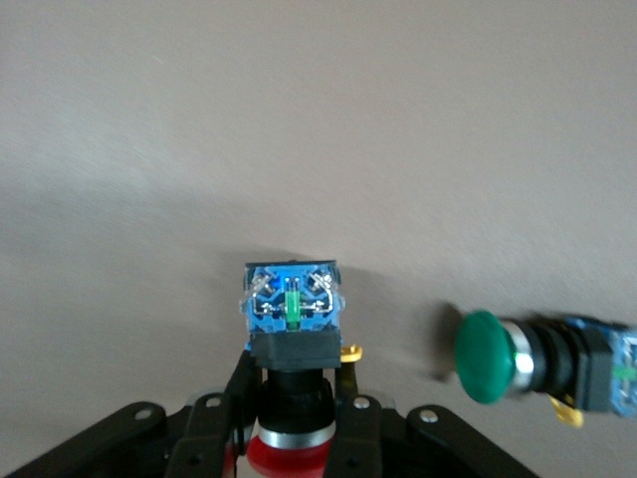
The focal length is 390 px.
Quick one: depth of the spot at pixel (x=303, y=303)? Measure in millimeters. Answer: That's 132 millimeters.
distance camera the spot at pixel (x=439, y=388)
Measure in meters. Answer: Looks like 0.18 meters.
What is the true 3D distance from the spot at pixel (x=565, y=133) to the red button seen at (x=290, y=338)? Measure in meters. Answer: It comes to 0.16 meters.
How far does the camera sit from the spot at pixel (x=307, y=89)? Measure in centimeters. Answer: That's 18 centimeters.
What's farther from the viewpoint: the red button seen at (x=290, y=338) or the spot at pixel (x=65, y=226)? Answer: It's the spot at pixel (x=65, y=226).
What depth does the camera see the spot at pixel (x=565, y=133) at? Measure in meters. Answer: Around 0.18 meters.
